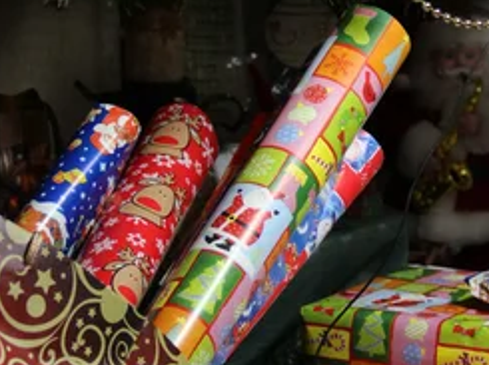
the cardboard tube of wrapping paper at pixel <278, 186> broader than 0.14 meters No.
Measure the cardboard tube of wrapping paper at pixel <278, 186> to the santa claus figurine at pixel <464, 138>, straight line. Roughly 0.69 meters.
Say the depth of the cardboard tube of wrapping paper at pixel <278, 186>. Roughly 1.79 meters.
